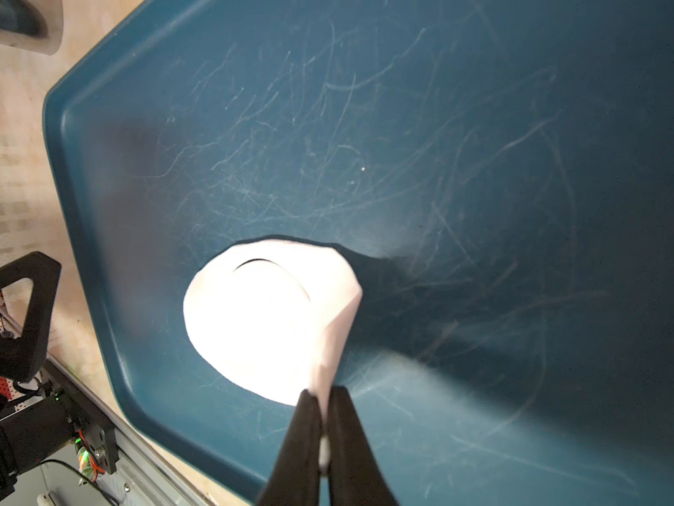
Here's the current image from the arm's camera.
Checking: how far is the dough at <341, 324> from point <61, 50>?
About 28.5 centimetres.
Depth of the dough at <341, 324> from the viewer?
About 11.0 centimetres.
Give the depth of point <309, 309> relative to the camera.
About 12.7 centimetres.
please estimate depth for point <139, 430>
About 23.9 centimetres.
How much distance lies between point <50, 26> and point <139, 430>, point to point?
About 30.4 centimetres.
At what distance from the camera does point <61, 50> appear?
About 20.0 centimetres.
